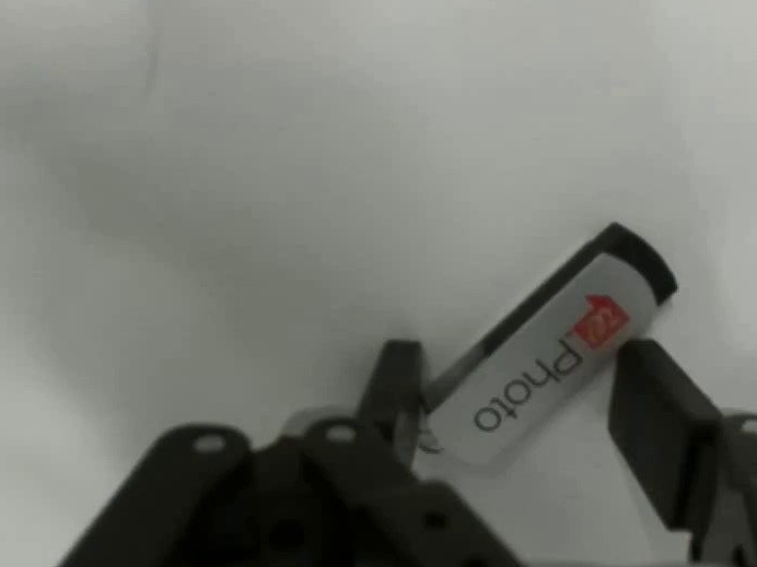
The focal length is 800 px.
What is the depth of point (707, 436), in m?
0.128
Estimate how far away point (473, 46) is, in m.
0.148
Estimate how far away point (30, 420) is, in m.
0.167
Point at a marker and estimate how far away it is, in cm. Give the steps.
Position in the image: (540, 359)
Opposite edges: (502, 319), (571, 397)
Size in pixels = sqrt((571 - 502)**2 + (397 - 319)**2) = 104 px
True size ~ 2.2 cm
Depth = focal length * true size / size in pixels = 800 * 2.2 / 104 = 16.9 cm
